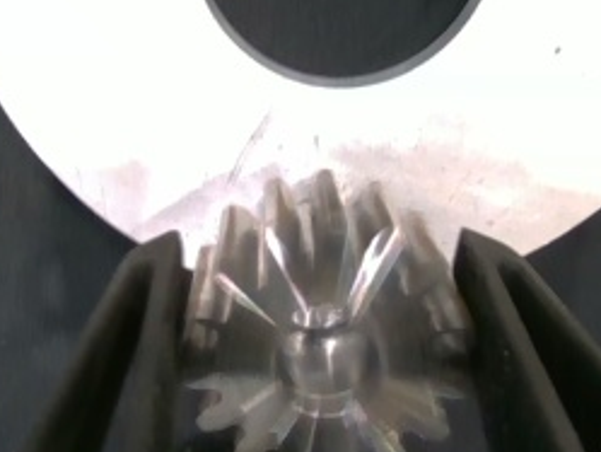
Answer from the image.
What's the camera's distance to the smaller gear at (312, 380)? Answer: 10.6 centimeters
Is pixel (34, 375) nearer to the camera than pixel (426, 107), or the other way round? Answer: Pixel (426, 107)
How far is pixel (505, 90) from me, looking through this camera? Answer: 14.6 centimeters
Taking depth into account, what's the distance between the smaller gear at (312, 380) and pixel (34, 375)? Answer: 10.0 centimeters
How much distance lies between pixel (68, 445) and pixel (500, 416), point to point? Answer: 5.3 centimeters
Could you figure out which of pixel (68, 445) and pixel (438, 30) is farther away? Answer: Pixel (438, 30)
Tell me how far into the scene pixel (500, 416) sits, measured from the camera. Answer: 9.8 centimeters
